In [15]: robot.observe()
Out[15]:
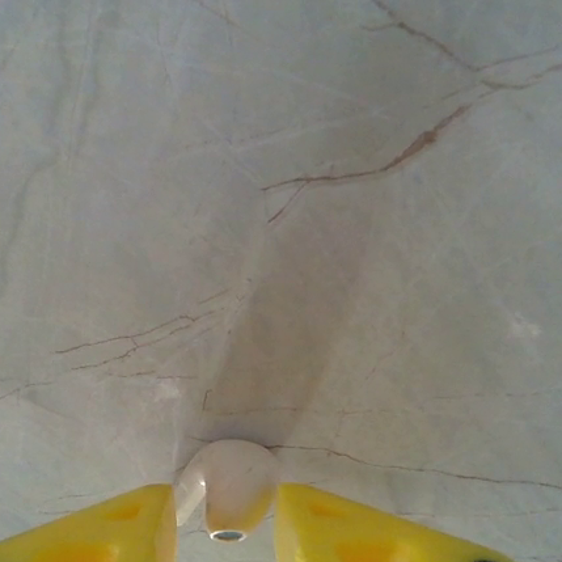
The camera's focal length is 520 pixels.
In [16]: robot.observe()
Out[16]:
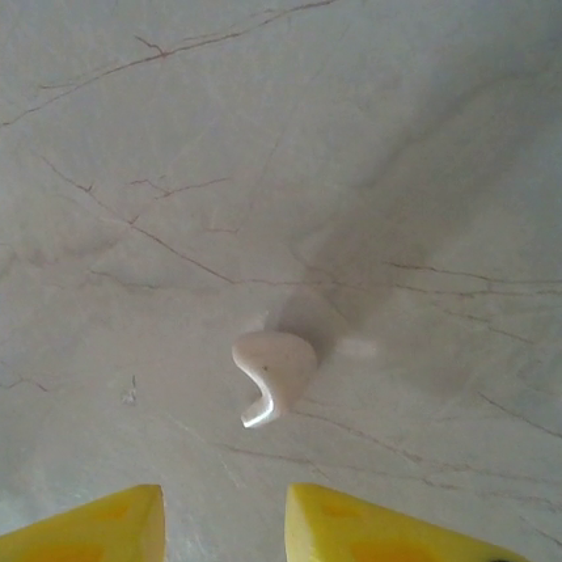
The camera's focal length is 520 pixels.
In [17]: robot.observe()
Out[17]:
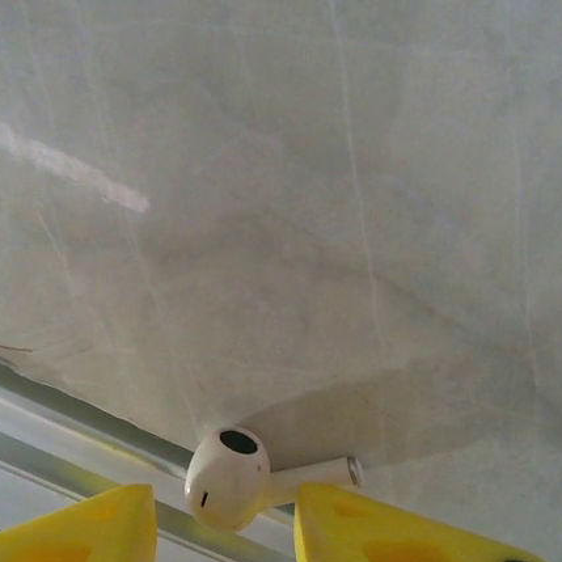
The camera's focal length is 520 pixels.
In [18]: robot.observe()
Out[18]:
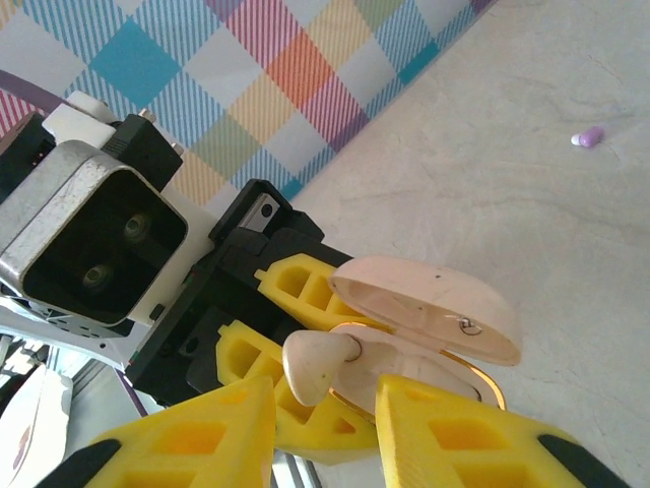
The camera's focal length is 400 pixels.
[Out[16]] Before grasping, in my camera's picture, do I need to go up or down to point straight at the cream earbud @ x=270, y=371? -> up
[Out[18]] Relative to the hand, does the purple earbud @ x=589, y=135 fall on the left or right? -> right
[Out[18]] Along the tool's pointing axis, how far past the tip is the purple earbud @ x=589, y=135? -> 334 mm
